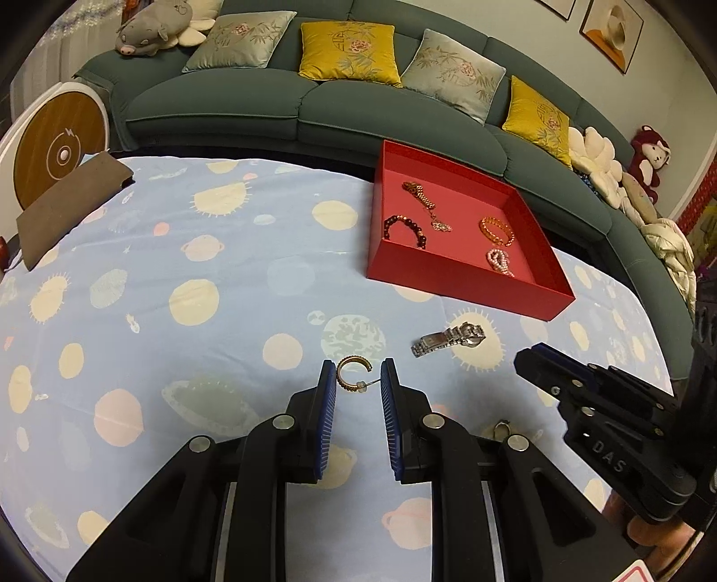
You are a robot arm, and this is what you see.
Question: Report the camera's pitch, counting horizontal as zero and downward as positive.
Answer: 51 deg

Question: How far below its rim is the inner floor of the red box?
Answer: 47 millimetres

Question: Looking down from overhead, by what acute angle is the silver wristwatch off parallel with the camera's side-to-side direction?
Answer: 13 deg

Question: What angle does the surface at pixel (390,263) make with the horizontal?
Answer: 89 deg

